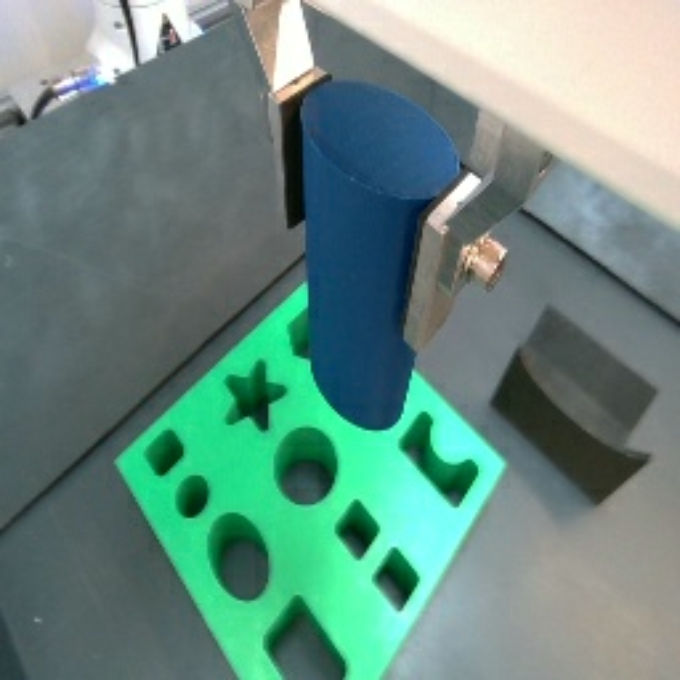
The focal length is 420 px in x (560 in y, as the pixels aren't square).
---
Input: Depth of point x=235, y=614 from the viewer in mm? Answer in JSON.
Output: {"result_mm": 282}
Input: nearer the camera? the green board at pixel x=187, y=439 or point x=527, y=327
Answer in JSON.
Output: {"result": "green board at pixel x=187, y=439"}
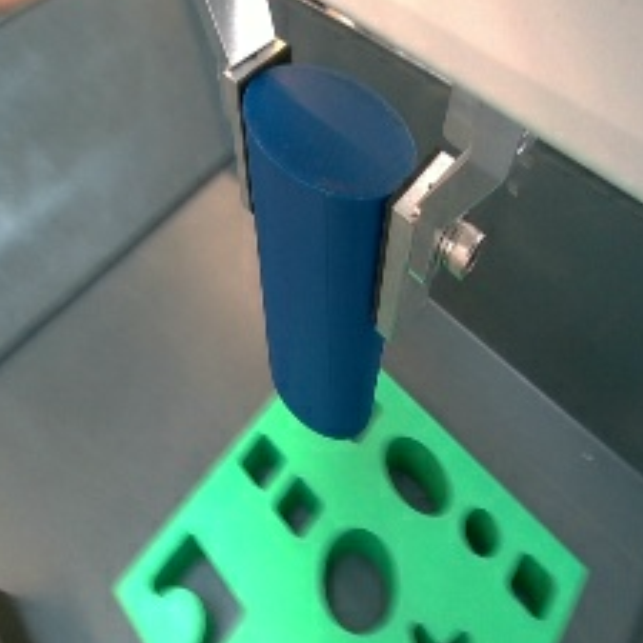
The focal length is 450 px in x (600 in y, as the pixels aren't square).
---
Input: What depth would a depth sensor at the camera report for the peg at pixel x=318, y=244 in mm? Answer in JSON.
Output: {"result_mm": 120}
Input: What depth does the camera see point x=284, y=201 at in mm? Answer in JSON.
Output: {"result_mm": 117}
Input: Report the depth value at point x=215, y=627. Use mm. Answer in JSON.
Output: {"result_mm": 319}
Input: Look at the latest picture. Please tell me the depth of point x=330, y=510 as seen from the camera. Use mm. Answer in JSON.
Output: {"result_mm": 315}
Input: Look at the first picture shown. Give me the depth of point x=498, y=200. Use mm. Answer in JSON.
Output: {"result_mm": 105}
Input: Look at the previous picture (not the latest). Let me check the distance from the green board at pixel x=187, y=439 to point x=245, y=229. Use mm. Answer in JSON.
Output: {"result_mm": 195}
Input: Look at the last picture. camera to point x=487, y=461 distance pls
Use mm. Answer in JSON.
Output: {"result_mm": 384}
